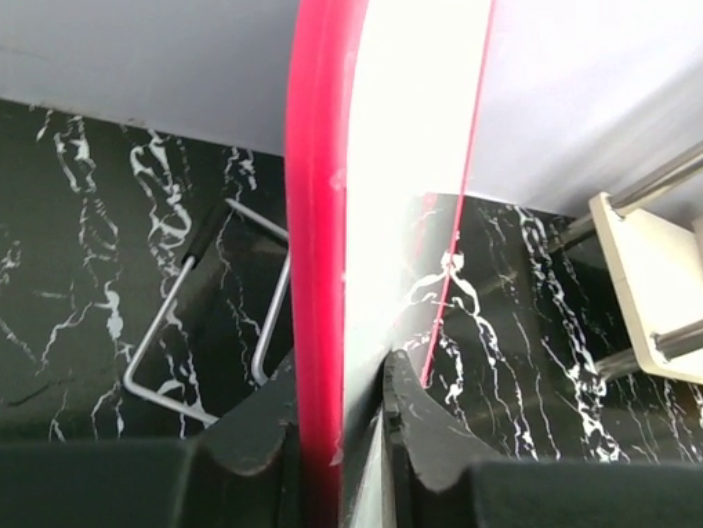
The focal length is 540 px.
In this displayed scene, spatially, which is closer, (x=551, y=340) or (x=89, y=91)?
(x=89, y=91)

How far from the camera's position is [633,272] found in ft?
1.744

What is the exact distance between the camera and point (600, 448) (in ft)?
1.589

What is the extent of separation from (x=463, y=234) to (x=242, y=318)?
0.254 meters

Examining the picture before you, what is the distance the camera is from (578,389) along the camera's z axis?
0.506 m

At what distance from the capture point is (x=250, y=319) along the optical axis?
35.7 cm

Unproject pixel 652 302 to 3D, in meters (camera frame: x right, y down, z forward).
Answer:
(0.298, 0.038, 0.526)

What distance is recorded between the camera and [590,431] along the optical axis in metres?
0.487

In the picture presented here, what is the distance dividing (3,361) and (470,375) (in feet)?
1.067

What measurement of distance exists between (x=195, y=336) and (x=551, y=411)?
0.322 m

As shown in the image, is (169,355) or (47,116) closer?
(169,355)

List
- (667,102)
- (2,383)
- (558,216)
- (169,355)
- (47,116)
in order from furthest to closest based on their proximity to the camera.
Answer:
(558,216) > (667,102) > (47,116) > (169,355) > (2,383)

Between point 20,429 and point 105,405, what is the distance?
40 mm

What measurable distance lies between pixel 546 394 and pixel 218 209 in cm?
32.6

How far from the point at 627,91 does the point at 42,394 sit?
479 millimetres

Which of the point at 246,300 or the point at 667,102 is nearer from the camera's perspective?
the point at 246,300

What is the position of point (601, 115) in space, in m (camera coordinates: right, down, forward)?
(0.221, -0.131, 0.477)

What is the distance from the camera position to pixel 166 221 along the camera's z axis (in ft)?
1.172

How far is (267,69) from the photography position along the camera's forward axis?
36.4cm

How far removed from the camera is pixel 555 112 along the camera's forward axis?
0.462 m

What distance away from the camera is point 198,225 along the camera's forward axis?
1.209 ft

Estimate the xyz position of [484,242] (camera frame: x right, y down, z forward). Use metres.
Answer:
(0.131, -0.021, 0.534)

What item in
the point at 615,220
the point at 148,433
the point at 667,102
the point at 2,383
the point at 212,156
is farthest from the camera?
the point at 615,220
